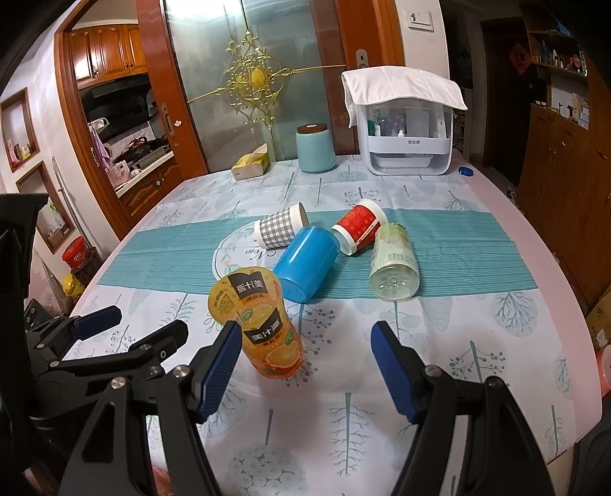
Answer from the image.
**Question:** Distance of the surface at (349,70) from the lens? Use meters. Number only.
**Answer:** 0.550

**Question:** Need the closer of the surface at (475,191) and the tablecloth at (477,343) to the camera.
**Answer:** tablecloth at (477,343)

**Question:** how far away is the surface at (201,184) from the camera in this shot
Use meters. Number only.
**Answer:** 0.780

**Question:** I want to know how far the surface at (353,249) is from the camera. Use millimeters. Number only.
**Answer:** 353

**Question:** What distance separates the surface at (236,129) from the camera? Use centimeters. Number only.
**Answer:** 75.7

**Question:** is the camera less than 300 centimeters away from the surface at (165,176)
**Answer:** yes

